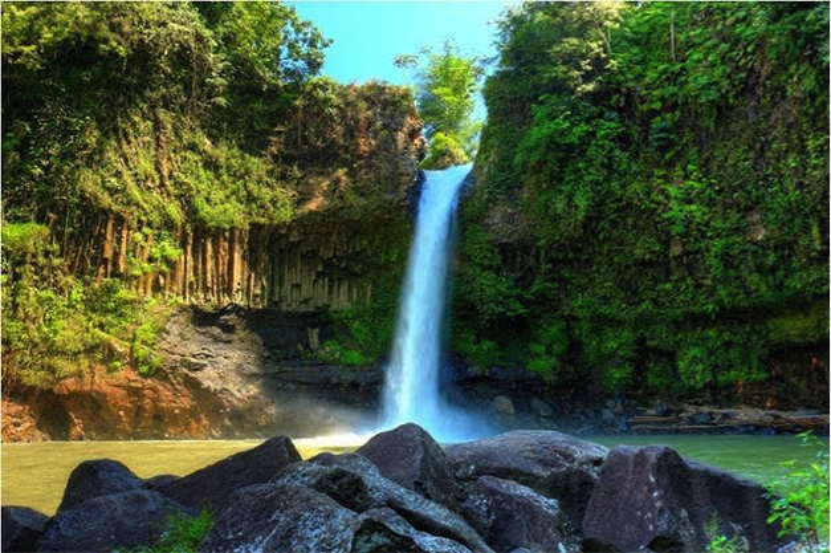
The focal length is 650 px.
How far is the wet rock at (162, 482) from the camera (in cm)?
655.1
